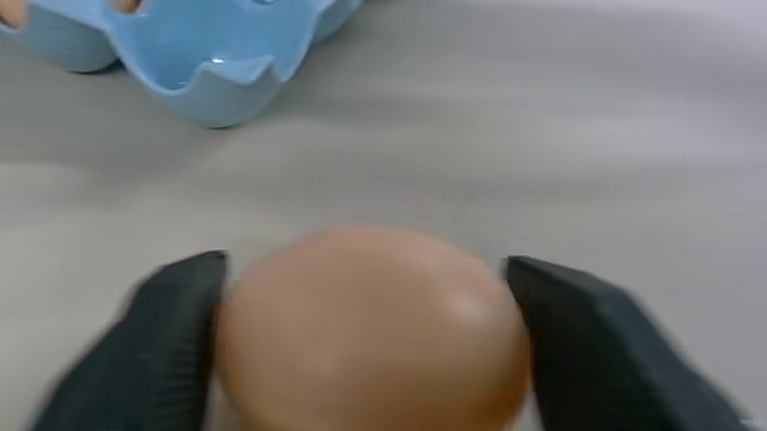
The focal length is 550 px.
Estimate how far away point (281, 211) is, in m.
0.126
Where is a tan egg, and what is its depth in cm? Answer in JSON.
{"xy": [374, 350], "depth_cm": 7.6}
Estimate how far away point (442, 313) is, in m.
0.080
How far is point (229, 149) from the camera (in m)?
0.140
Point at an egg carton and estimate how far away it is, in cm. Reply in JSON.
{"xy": [228, 20], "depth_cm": 14.8}
